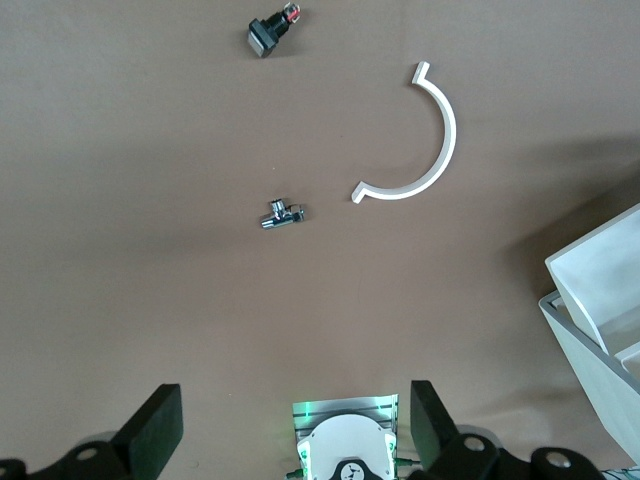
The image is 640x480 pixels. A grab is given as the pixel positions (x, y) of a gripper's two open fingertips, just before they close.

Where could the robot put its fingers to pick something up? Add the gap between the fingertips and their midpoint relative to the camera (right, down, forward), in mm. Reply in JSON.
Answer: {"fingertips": [[265, 196], [294, 228]], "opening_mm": 63, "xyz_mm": [-61, -44, 550]}

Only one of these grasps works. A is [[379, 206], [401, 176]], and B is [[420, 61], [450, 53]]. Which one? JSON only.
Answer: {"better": "A", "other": "finger_hits_object"}

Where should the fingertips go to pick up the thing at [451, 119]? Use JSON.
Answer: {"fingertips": [[431, 156], [450, 166]]}

